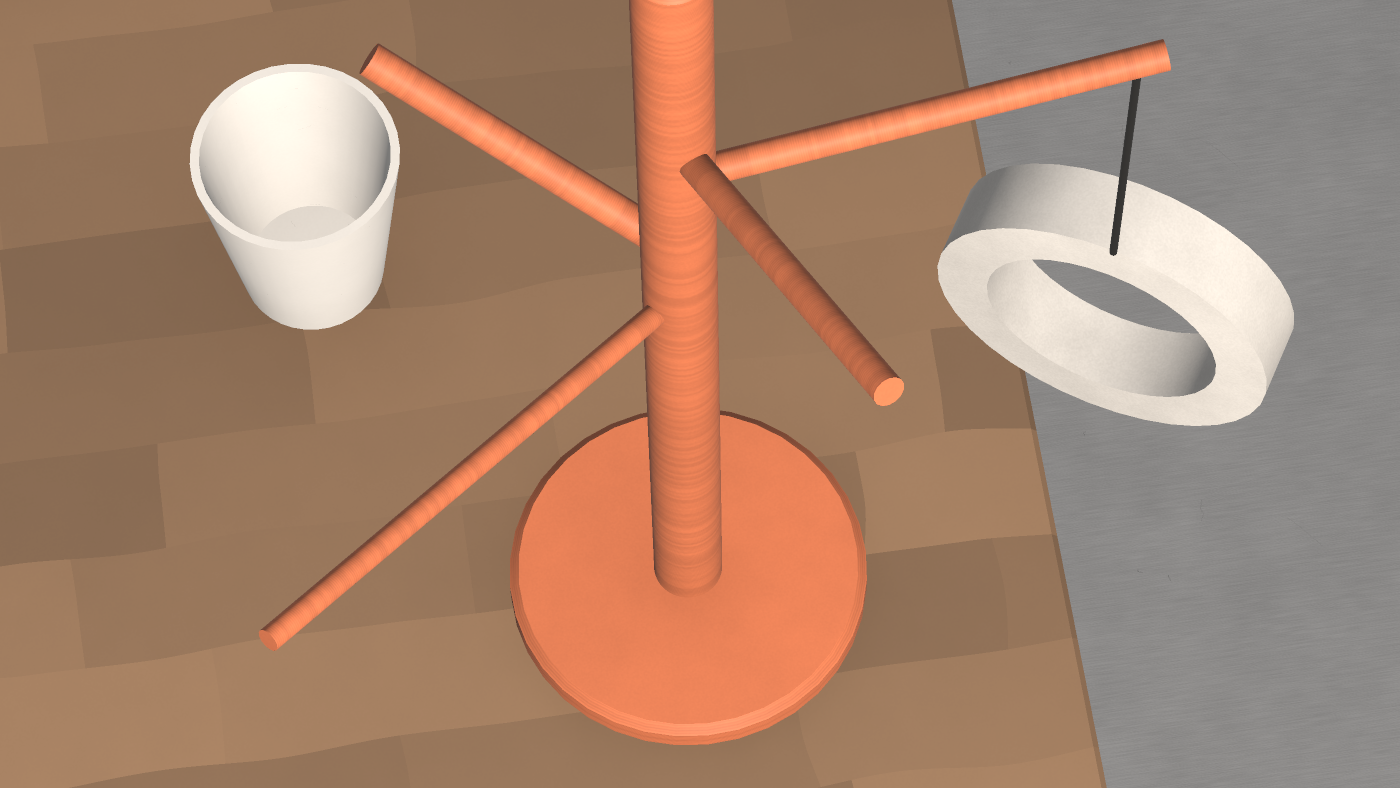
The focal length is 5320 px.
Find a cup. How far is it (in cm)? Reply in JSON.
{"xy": [299, 188], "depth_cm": 180.1}
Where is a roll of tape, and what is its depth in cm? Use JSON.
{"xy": [1144, 258], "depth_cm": 159.5}
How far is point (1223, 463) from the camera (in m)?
2.65
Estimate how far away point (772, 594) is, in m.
1.74
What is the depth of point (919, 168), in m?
1.82
